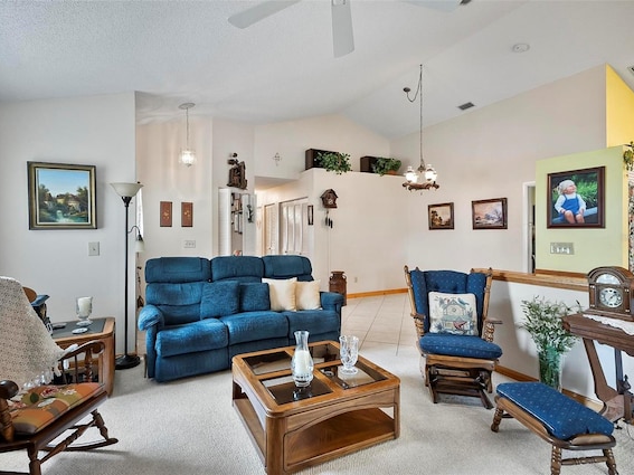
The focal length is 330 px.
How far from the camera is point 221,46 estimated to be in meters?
2.90

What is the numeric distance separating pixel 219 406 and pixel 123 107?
3.14m

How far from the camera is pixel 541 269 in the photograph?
15.3 ft

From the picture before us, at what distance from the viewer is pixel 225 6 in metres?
2.34

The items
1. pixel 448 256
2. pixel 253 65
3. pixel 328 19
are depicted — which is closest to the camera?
pixel 328 19

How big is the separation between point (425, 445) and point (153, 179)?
517cm

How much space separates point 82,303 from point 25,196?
1269mm

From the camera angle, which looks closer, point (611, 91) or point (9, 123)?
point (9, 123)

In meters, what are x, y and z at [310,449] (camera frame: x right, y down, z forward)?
(-0.04, 1.23, 1.92)

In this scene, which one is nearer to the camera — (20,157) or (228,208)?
(20,157)

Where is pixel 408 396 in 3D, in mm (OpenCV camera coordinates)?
(740, 1291, 2731)

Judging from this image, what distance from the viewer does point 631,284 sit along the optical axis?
2179 mm

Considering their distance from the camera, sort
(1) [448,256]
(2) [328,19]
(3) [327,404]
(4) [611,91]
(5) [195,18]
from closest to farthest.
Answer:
(3) [327,404] < (5) [195,18] < (2) [328,19] < (4) [611,91] < (1) [448,256]

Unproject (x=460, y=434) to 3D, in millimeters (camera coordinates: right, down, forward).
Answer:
(932, 1288, 2211)

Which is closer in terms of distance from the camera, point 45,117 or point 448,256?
point 45,117

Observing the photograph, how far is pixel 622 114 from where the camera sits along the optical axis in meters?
4.79

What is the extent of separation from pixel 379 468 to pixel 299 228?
548 cm

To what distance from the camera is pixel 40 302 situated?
8.27 feet

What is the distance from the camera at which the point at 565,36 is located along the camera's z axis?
4.33 metres

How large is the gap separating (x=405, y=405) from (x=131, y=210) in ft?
10.9

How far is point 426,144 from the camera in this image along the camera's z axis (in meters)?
7.24

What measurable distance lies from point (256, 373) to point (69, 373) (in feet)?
5.98

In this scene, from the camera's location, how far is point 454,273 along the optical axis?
334cm
